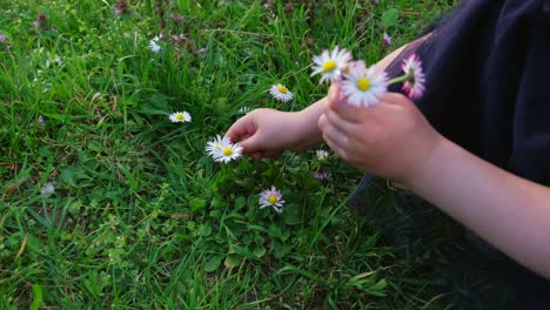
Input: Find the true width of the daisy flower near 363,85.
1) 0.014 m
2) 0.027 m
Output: 2) 0.027 m
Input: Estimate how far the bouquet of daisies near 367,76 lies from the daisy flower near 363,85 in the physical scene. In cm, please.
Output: 0.6 cm
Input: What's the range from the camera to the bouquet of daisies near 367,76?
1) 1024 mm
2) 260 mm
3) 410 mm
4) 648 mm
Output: 4) 648 mm
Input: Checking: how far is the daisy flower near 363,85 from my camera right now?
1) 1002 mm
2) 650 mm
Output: 2) 650 mm
